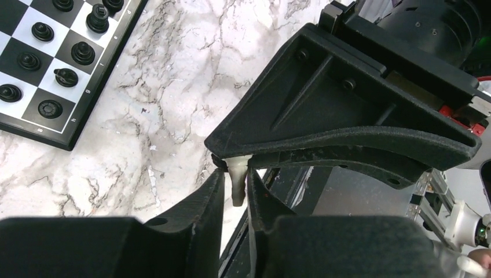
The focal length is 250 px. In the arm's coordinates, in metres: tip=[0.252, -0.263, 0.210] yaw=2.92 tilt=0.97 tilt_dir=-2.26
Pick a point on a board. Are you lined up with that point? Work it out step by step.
Board: at (45, 117)
Where the gripper would land if it went straight down: (154, 151)
Error right in the picture ~ -0.104 m
Error up in the picture ~ 0.039 m
Picture right, in the arm's axes = (cos(yaw), sin(yaw)) = (cos(2.92), sin(2.92)) = (-0.976, 0.220)
Picture up, in the arm's axes = (-sin(yaw), cos(yaw)) = (-0.220, -0.976)
Move = error right * picture right + error up * picture up = -0.104 * (-0.976, 0.220) + 0.039 * (-0.220, -0.976) = (0.093, -0.061) m
Target = tip + move = (0.252, -0.263) + (0.093, -0.061) = (0.345, -0.324) m
Distance to move = sqrt(0.093**2 + (-0.061)**2) = 0.111 m
Lined up (within 0.02 m)? 0.111 >= 0.02, so no
